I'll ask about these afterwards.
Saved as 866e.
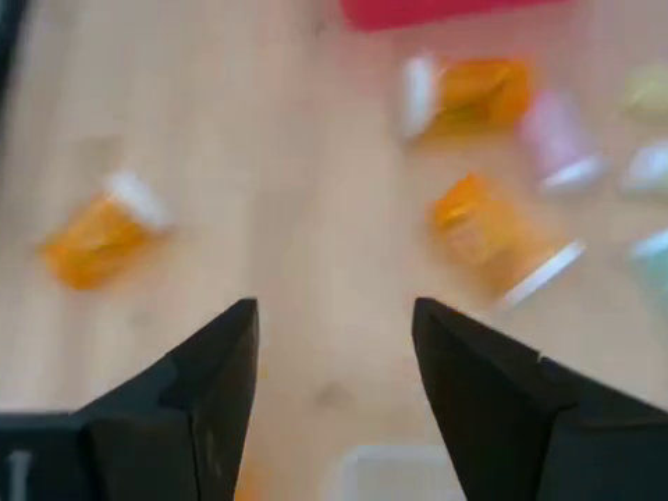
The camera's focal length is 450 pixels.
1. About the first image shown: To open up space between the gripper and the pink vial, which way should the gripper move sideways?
left
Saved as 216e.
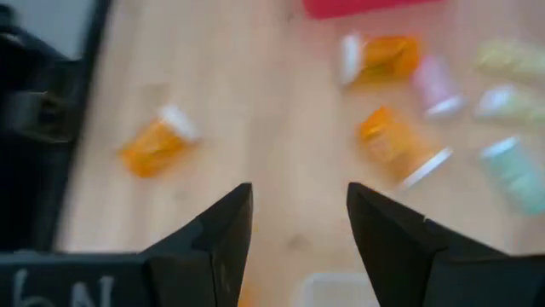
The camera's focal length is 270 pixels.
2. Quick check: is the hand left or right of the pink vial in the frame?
left
